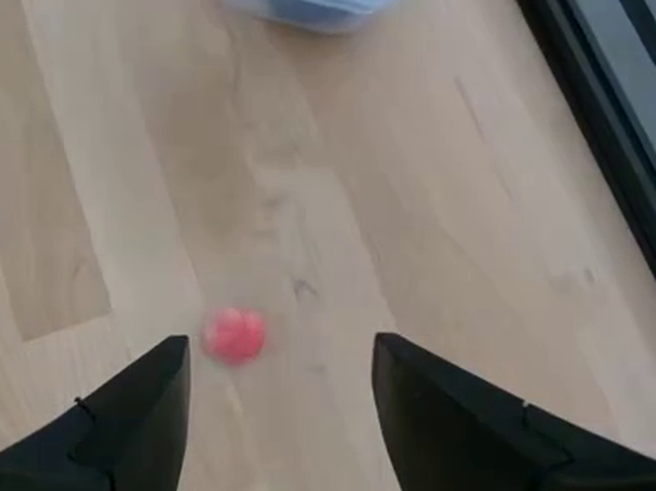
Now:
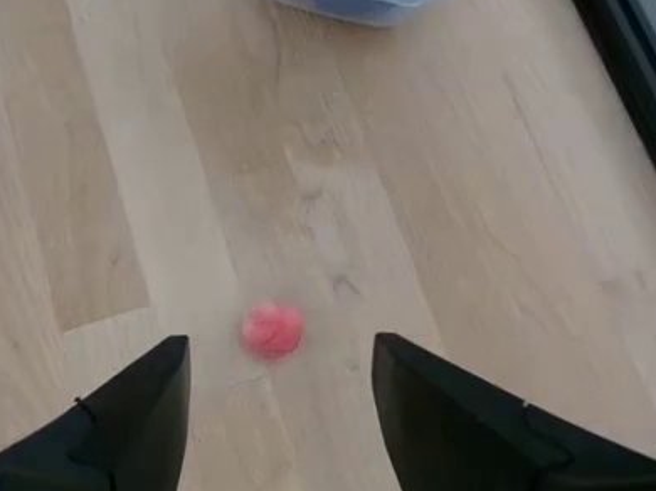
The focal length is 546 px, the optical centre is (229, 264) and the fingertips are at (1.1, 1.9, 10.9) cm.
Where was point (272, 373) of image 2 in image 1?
[236, 378]
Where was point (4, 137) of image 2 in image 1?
out of view
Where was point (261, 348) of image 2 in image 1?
[224, 354]
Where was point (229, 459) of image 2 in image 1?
[194, 466]
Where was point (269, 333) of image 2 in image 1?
[232, 338]
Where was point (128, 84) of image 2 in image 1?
[87, 89]
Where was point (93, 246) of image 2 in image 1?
[53, 254]
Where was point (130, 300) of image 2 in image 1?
[92, 308]
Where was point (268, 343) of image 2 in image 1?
[231, 348]
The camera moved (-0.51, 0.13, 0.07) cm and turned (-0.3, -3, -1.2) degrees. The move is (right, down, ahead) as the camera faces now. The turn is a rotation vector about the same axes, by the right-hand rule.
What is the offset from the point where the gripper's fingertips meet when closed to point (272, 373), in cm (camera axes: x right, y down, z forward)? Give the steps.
Match in image 1: (236, 378)
Lens distortion: small
Corrected for the turn = (236, 378) rotated by (0.3, 3, 1.2) degrees = (262, 376)
Parallax in x = 262 - 272 = -10 px
Pixels from centre = 262 - 229 = 33 px
Depth = (focal length · move right - pixels from centre · move ahead) / parallax = (546 · (-0.51) - 33 · 0.07) / (-10) = (-278.46 - 2.31) / (-10) = -280.77 / (-10) = 28.1 cm
Right of the camera = (x - centre x) · depth / focal length = (272 - 229) · 28.1 / 546 = 2.2 cm
Down from the camera = (y - centre y) · depth / focal length = (373 - 264) · 28.1 / 546 = 5.6 cm
Offset = (right, down, depth) - fingertips = (2.2, 5.6, 28.1) - (1.1, 1.9, 10.9) = (1.1, 3.7, 17.2) cm
Between the fingers? no
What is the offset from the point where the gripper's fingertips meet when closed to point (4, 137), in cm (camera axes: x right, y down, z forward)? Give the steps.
Match in image 1: out of view, so can't triangulate
Depth by eye ≈ 29.5 cm
Right of the camera = (x - centre x) · depth / focal length = (4 - 229) · 29.5 / 546 = -12.2 cm
Down from the camera = (y - centre y) · depth / focal length = (137 - 264) · 29.5 / 546 = -6.9 cm
Offset = (right, down, depth) - fingertips = (-12.2, -6.9, 29.5) - (1.1, 1.9, 10.9) = (-13.3, -8.8, 18.6) cm
Between the fingers? no
